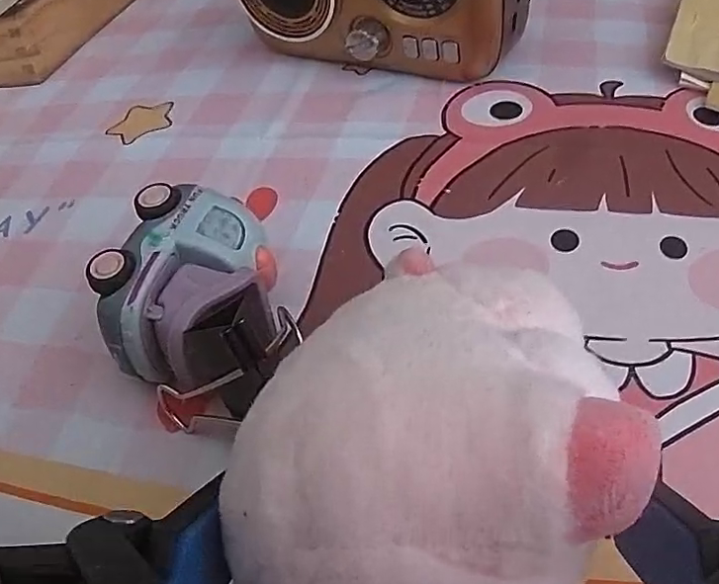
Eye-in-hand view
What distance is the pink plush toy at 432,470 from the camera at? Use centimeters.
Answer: 9.9 centimeters
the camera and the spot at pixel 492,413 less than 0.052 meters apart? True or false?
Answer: false
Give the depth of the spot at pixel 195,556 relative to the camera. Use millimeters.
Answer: 102 millimeters
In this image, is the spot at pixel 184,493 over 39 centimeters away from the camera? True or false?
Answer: false
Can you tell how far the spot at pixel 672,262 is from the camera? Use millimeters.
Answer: 224 millimeters
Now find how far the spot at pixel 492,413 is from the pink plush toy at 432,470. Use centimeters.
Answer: 1.1 centimeters
